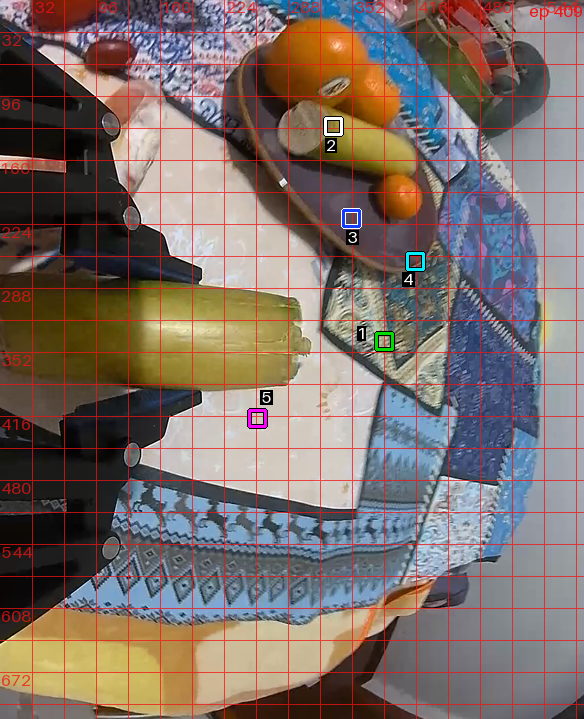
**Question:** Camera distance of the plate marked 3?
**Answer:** Approximately 181 millimetres.

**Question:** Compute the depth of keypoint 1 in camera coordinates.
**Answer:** 216 millimetres, roughly.

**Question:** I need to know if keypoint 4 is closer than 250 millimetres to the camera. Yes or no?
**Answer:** yes

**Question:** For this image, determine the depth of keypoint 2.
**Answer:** Keypoint 2 sits about 138 millimetres away.

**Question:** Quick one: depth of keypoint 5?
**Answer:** Around 147 millimetres.

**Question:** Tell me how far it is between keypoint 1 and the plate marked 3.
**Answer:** Looks like 86 millimetres.

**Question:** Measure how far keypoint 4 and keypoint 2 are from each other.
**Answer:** Around 106 millimetres.

